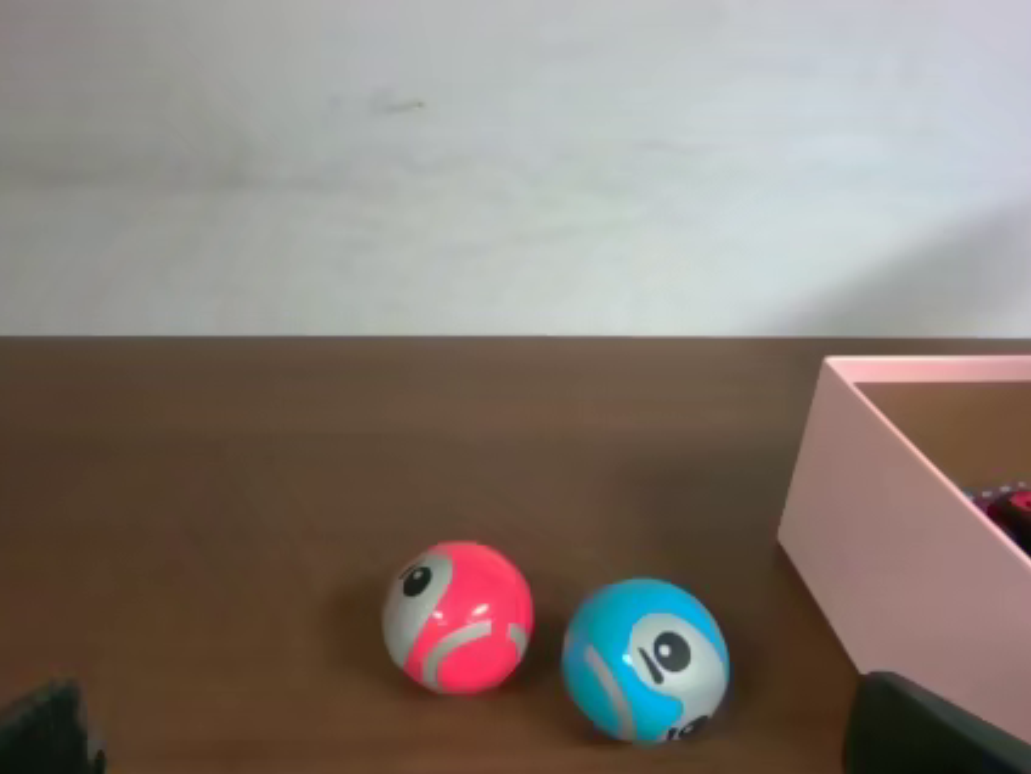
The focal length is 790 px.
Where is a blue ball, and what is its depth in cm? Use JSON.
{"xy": [648, 658], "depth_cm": 26.7}
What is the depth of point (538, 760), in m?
0.287
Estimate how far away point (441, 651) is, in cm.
28.4
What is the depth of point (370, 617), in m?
0.350
